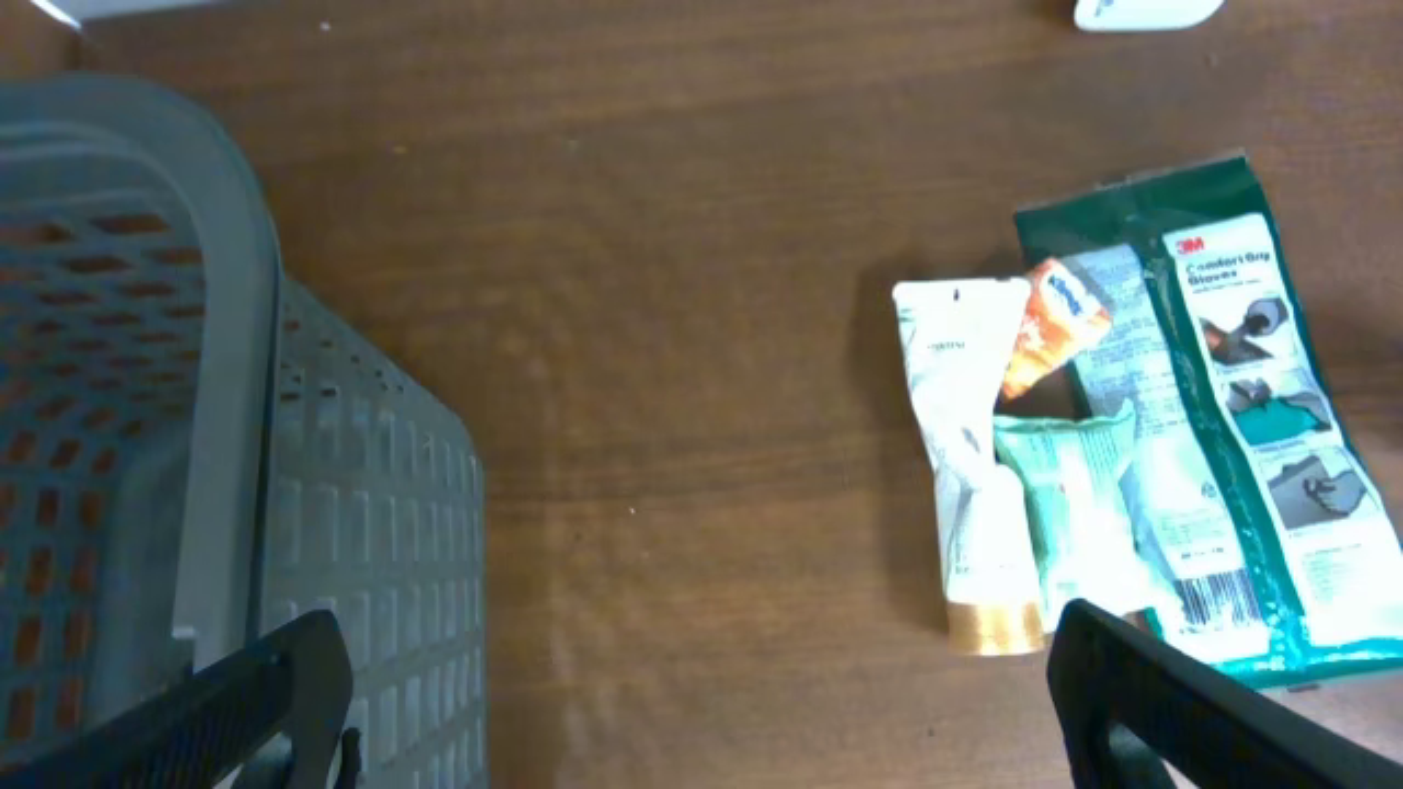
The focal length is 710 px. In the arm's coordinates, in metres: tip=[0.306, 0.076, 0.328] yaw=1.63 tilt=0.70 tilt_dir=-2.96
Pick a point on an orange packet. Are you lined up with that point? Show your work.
Orange packet: at (1064, 316)
Going straight down, the gripper lands at: (758, 586)
Error right in the image ≈ 0.179 m
Error up in the image ≈ 0.153 m
Image right, in the arm's axes = (cos(yaw), sin(yaw)) = (cos(1.63), sin(1.63)) = (-0.059, 0.998)
Image up, in the arm's axes = (-sin(yaw), cos(yaw)) = (-0.998, -0.059)
Move = error right × image right + error up × image up = 0.179 × (-0.059, 0.998) + 0.153 × (-0.998, -0.059) = (-0.163, 0.170) m
New position = tip + move = (0.306, 0.076) + (-0.163, 0.170) = (0.143, 0.246) m
Length of the move = √((-0.163)² + 0.170²) = 0.236 m
Lined up (within 0.02 m)? 0.236 ≥ 0.02, so no
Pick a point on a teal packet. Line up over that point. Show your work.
Teal packet: at (1259, 518)
Going straight down, the gripper lands at: (758, 586)
Error right in the image ≈ 0.276 m
Error up in the image ≈ 0.038 m
Image right, in the arm's axes = (cos(yaw), sin(yaw)) = (cos(1.63), sin(1.63)) = (-0.059, 0.998)
Image up, in the arm's axes = (-sin(yaw), cos(yaw)) = (-0.998, -0.059)
Move = error right × image right + error up × image up = 0.276 × (-0.059, 0.998) + 0.038 × (-0.998, -0.059) = (-0.054, 0.273) m
New position = tip + move = (0.306, 0.076) + (-0.054, 0.273) = (0.252, 0.349) m
Length of the move = √((-0.054)² + 0.273²) = 0.278 m
Lined up before the move (within 0.02 m)? 0.278 ≥ 0.02, so no
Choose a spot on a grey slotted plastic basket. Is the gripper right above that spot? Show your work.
Grey slotted plastic basket: at (242, 474)
Going straight down, the gripper lands at: (758, 586)
Error right in the image ≈ -0.113 m
Error up in the image ≈ 0.031 m
Image right, in the arm's axes = (cos(yaw), sin(yaw)) = (cos(1.63), sin(1.63)) = (-0.059, 0.998)
Image up, in the arm's axes = (-sin(yaw), cos(yaw)) = (-0.998, -0.059)
Move = error right × image right + error up × image up = -0.113 × (-0.059, 0.998) + 0.031 × (-0.998, -0.059) = (-0.024, -0.115) m
New position = tip + move = (0.306, 0.076) + (-0.024, -0.115) = (0.282, -0.039) m
Length of the move = √((-0.024)² + (-0.115)²) = 0.117 m
Lined up (within 0.02 m)? 0.117 ≥ 0.02, so no
